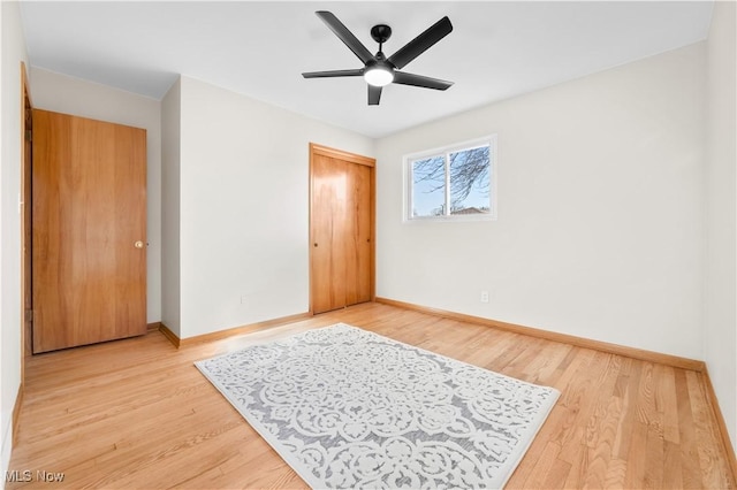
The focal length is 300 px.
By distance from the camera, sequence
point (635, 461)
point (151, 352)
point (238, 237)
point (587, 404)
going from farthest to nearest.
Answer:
point (238, 237), point (151, 352), point (587, 404), point (635, 461)

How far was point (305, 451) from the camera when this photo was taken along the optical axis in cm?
145

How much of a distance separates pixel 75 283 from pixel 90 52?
78.6 inches

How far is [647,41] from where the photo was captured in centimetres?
231

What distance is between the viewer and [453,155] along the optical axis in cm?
392

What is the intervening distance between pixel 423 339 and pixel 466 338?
1.47 ft

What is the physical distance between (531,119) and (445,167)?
1.11 meters

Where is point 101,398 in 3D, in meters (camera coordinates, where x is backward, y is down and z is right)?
(-1.92, 0.98, -1.69)

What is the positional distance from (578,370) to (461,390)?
1055 millimetres

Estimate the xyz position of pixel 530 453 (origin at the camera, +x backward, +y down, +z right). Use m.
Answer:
(-1.45, 1.00, 0.77)

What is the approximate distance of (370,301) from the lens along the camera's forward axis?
4.80m

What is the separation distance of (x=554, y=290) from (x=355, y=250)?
2.59 m

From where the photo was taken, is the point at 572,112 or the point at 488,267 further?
the point at 488,267

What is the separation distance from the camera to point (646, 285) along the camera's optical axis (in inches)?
99.4

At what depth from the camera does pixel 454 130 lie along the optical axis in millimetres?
3814

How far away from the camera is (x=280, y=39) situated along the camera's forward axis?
231 cm

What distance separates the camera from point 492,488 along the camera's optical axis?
48.9 inches

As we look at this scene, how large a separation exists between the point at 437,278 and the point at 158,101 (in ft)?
12.7

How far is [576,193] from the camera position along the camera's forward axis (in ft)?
9.39

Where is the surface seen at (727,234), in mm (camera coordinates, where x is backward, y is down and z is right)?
(-1669, -60, 1975)

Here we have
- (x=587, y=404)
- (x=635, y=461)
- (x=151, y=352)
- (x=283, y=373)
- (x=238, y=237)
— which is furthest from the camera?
(x=238, y=237)

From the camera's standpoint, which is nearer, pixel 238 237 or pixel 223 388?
pixel 223 388
